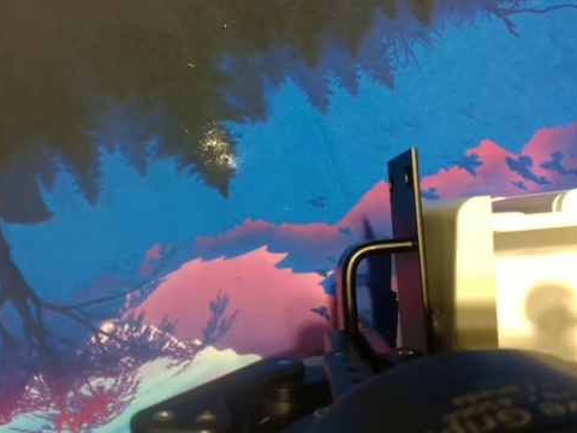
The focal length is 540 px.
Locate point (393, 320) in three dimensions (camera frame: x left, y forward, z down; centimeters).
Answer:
(-7.1, 37.1, 7.0)

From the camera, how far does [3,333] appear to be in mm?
361

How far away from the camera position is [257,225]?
371 millimetres

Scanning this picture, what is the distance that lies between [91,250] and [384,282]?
200 millimetres

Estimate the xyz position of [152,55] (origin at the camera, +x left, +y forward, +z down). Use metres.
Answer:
(0.093, 0.368, -0.110)

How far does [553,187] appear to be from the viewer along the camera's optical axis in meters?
0.381

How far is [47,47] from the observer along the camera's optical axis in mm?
364

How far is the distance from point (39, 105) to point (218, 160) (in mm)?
127

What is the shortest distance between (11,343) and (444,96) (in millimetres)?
339

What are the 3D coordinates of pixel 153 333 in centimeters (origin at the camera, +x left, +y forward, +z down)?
(9.2, 36.6, 8.0)

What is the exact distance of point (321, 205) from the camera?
37.4 cm

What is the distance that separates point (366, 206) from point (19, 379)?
0.263 metres

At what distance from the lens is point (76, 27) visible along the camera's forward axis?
0.366m

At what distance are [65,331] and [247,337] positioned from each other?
0.123 metres

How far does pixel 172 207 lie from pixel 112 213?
4.1 cm

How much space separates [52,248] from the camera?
1.192 feet

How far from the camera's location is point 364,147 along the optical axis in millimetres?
375

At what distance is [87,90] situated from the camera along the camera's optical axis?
1.200ft
